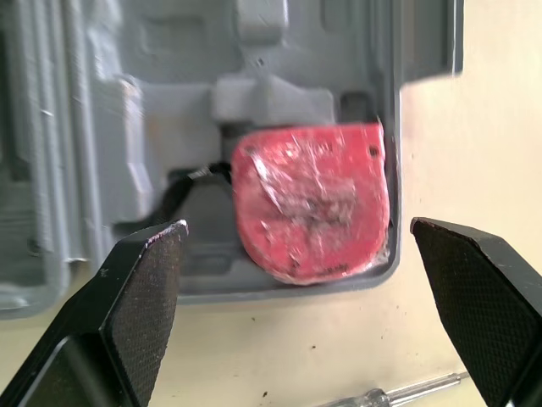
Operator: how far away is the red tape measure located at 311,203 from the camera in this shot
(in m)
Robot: Around 0.121 m.
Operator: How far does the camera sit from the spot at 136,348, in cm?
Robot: Approximately 6.6 cm.
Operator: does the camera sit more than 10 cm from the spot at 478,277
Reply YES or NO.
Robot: NO
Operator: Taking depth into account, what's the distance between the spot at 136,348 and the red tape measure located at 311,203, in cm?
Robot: The distance is about 7.5 cm.
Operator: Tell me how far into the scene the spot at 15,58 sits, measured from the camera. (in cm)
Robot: Its depth is about 11.5 cm.
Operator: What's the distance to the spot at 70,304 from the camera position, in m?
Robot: 0.061 m from the camera.
